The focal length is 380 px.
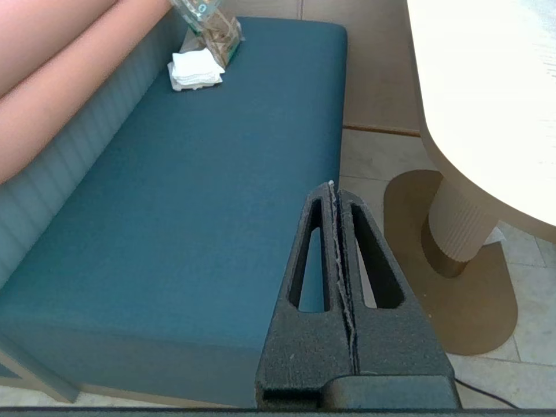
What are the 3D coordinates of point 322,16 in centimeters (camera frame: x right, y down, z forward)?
(16.3, -70.0, 137.6)

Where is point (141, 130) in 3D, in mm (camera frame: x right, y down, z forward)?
(-311, -180, 883)

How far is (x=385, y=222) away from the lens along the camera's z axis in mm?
1252

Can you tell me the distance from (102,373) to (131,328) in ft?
0.786

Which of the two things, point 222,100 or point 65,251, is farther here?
point 222,100

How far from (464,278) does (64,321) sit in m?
1.016

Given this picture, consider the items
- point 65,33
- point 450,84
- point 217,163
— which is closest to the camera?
point 450,84

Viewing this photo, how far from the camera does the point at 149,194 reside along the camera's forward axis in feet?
2.443

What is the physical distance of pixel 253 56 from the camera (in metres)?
1.132

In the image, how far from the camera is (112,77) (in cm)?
84.5

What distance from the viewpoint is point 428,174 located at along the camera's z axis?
1.412m

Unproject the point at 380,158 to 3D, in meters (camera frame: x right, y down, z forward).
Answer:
(0.425, -0.208, 1.553)

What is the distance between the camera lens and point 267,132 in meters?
0.881

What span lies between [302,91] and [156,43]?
0.404m

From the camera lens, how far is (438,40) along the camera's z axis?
22.20 inches

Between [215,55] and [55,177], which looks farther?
[215,55]

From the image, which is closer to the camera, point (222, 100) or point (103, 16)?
point (103, 16)

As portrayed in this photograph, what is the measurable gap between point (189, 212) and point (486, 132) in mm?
508

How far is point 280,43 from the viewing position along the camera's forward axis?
3.924ft

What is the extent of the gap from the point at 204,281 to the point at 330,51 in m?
0.865

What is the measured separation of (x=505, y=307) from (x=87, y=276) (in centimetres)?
105.8

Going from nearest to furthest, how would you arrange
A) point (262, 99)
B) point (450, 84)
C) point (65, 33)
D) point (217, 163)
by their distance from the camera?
point (450, 84) → point (65, 33) → point (217, 163) → point (262, 99)

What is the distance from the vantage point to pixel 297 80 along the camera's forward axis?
104.3cm
